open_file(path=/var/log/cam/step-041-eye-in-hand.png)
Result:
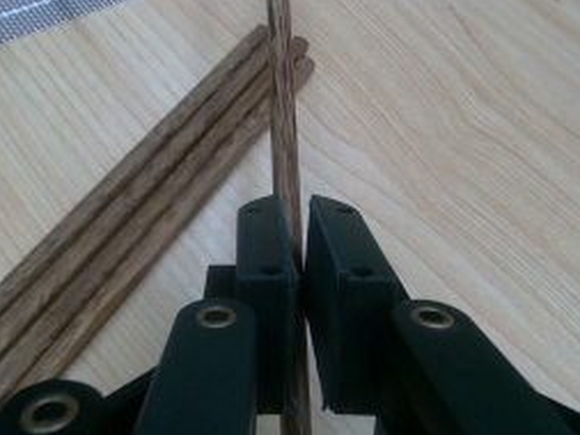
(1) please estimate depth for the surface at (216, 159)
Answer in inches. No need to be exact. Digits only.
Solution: 6
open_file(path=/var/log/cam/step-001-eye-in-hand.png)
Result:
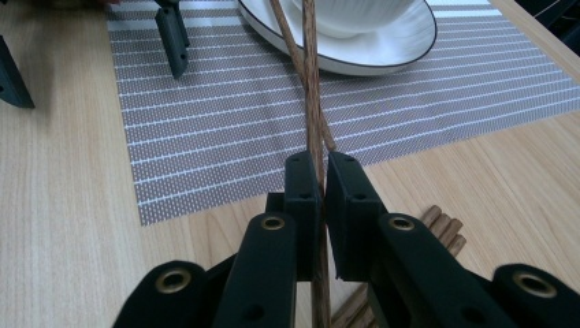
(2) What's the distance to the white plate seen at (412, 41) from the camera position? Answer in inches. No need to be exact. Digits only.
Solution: 10
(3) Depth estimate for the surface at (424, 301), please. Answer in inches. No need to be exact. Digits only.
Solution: 2
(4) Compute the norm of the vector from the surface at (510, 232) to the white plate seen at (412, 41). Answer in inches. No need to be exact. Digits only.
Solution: 7
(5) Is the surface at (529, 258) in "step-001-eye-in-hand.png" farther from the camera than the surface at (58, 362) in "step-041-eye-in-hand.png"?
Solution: yes
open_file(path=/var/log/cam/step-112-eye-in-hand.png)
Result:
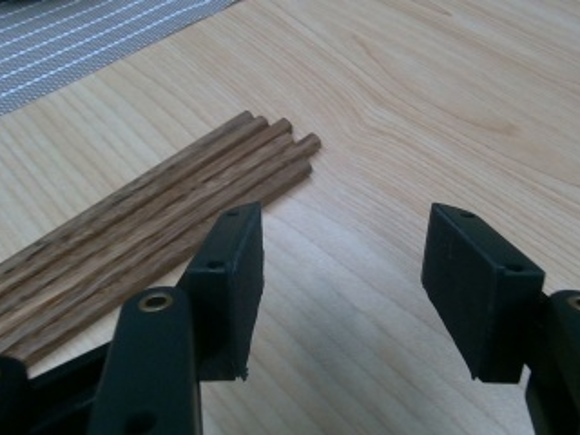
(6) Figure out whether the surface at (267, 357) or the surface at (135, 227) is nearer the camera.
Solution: surface at (267, 357)
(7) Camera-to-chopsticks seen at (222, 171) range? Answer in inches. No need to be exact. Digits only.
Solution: 6
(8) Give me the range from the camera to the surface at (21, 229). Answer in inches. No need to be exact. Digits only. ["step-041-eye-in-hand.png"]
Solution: 5
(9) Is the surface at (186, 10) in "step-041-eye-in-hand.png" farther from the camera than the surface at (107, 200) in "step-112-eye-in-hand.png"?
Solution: yes
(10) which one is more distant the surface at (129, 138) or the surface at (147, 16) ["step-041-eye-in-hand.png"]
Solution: surface at (147, 16)
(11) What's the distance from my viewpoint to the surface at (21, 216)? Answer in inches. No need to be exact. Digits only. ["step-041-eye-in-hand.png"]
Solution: 5
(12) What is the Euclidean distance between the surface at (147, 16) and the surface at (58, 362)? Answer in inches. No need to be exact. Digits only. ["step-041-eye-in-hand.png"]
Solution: 5
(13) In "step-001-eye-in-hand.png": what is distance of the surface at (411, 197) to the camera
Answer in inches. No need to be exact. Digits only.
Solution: 8
